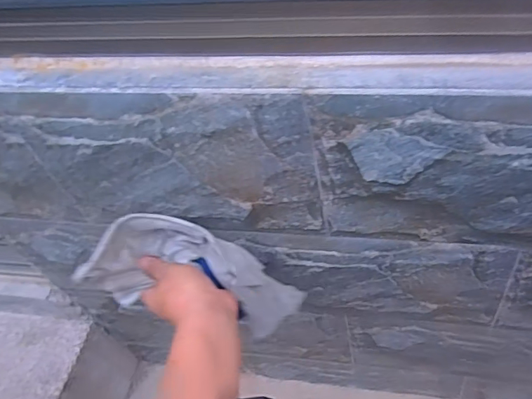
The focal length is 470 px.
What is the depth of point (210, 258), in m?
0.478
